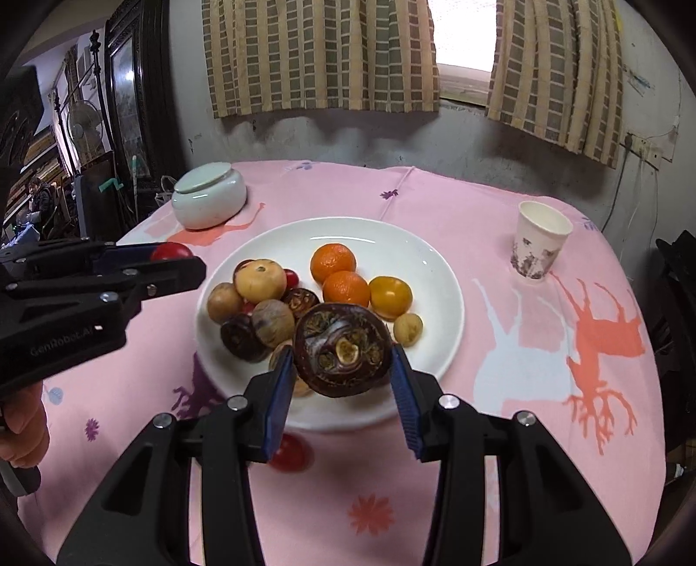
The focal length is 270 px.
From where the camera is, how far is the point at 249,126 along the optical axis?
0.992 meters

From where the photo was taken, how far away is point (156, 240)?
394 mm

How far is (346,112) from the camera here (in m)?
0.832

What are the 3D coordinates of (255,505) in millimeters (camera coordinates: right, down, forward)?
(-66, 162, 138)

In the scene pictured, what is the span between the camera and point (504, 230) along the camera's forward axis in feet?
1.117

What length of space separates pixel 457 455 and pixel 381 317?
0.186m

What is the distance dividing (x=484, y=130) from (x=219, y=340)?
93.0 centimetres

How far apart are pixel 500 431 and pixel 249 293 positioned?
20.5 centimetres

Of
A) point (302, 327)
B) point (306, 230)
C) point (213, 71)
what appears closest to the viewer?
point (302, 327)

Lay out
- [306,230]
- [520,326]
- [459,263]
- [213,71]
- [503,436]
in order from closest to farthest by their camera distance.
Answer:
[503,436]
[520,326]
[459,263]
[306,230]
[213,71]

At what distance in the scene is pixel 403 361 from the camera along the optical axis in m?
0.104

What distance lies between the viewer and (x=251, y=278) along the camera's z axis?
0.219 metres

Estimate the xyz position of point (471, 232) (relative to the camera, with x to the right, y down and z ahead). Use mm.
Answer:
(178, -73, 342)

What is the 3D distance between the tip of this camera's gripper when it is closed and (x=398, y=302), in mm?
111

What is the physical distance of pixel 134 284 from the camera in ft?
0.284

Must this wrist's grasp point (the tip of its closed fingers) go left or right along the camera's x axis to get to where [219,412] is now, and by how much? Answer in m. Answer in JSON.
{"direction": "left", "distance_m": 0.040}

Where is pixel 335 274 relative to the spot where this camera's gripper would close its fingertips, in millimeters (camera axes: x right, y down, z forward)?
(-10, -45, 110)

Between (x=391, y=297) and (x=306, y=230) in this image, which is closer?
(x=391, y=297)

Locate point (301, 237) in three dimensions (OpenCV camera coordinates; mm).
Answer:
(-55, -58, 330)

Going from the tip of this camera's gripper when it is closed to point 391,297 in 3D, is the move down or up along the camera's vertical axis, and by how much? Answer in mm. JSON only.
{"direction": "up", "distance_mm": 25}

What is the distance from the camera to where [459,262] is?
11.91 inches

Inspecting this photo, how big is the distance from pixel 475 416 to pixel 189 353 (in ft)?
0.847

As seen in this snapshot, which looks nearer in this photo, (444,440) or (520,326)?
(444,440)

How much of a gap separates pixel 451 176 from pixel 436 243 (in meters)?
0.682

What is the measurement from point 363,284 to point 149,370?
24.1 cm

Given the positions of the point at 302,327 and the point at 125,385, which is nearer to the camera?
the point at 302,327

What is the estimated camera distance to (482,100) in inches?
24.47
